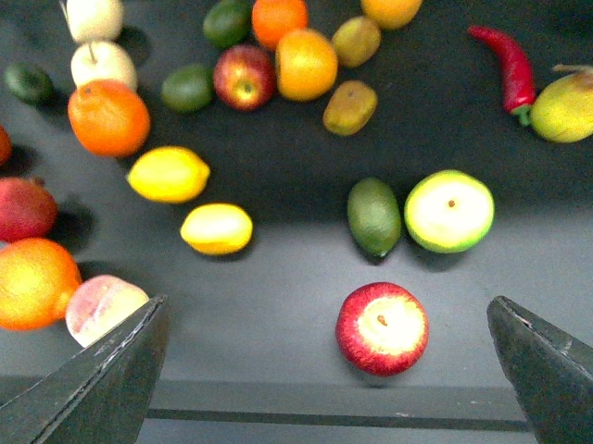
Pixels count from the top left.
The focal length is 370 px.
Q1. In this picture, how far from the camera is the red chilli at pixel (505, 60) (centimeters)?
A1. About 46.0 centimeters.

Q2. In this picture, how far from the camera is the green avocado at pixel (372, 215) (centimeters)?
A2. About 37.2 centimeters.

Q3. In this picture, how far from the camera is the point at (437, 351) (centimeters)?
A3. About 35.0 centimeters.

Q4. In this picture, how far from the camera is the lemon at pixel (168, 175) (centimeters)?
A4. About 42.1 centimeters.

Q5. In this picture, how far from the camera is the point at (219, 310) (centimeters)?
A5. About 40.4 centimeters.

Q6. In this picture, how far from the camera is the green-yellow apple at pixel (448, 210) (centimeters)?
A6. About 34.5 centimeters.

